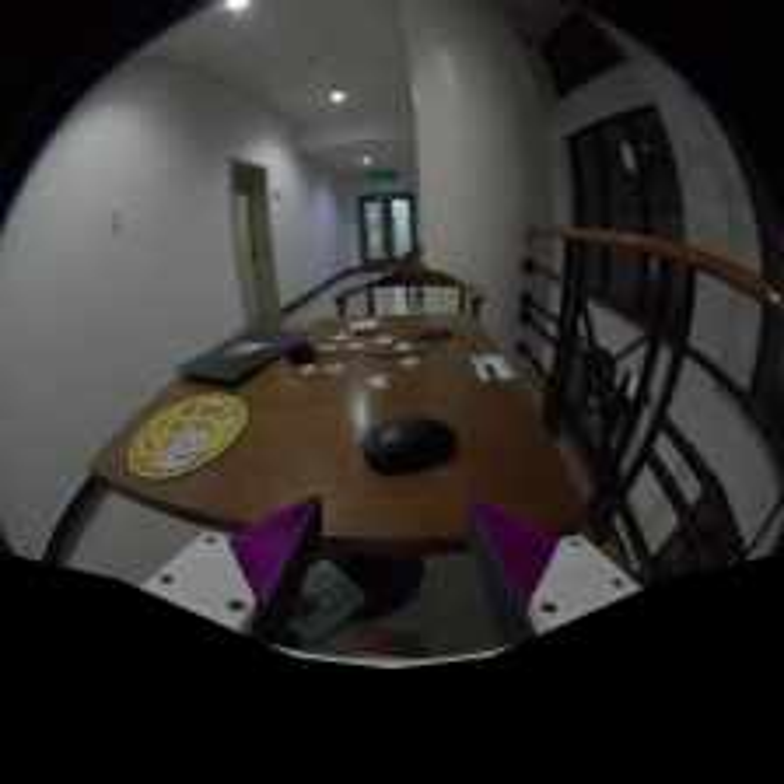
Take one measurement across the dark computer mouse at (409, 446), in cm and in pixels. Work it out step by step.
True size ≈ 10.5 cm
Edge pixels: (362, 446), (456, 446)
Size in the image = 456 − 362 = 94 px
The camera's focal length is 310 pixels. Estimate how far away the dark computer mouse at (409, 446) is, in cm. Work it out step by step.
Distance from the camera = focal length × true size / size in the image = 310 × 10.5 / 94 = 34.6 cm
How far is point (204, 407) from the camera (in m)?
0.455
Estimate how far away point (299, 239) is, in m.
4.153
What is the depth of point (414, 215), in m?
6.159
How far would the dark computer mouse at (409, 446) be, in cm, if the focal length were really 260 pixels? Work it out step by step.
Distance from the camera = focal length × true size / size in the image = 260 × 10.5 / 94 = 29.0 cm
